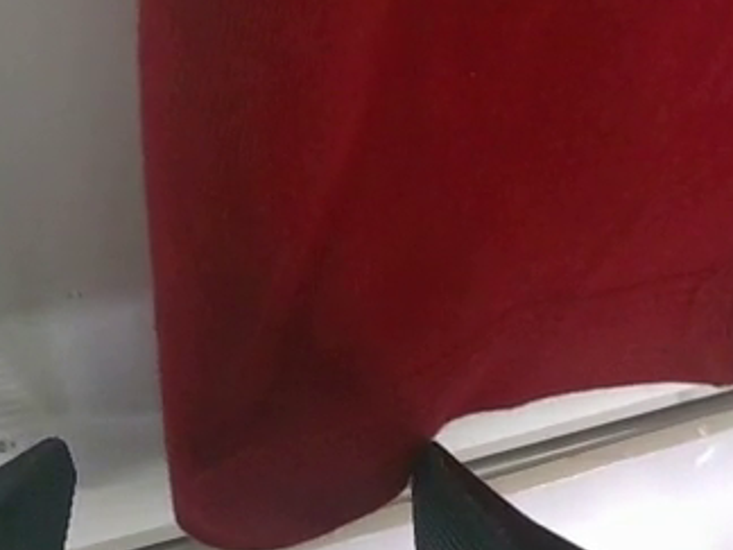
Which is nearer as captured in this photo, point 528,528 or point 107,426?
point 528,528

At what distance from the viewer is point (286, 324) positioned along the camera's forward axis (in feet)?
0.40

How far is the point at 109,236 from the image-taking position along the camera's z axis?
0.394 ft

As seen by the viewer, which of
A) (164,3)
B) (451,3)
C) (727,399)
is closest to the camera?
(164,3)

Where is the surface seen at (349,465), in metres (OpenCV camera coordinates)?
(-0.003, 0.030, 0.140)

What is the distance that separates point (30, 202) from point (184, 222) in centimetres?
2.5

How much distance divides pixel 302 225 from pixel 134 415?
57 millimetres

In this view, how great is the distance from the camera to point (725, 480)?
0.801ft

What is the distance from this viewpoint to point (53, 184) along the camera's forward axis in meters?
0.11

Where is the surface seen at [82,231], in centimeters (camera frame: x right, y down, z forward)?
(-3.8, -0.6, 11.8)

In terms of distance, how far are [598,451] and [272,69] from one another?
147 mm

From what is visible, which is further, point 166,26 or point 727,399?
point 727,399

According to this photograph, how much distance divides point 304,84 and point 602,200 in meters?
0.06

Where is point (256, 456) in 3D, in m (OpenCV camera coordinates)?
(-0.017, 0.027, 0.132)

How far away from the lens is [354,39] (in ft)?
0.32

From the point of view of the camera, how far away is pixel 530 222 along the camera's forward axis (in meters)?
0.14

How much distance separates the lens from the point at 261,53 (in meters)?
0.09

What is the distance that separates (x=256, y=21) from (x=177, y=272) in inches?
1.26

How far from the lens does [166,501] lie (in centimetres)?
16.8

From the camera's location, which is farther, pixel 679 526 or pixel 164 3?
pixel 679 526

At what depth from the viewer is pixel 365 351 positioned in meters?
0.13

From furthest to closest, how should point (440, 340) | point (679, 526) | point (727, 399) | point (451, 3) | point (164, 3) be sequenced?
point (679, 526) > point (727, 399) > point (440, 340) > point (451, 3) > point (164, 3)
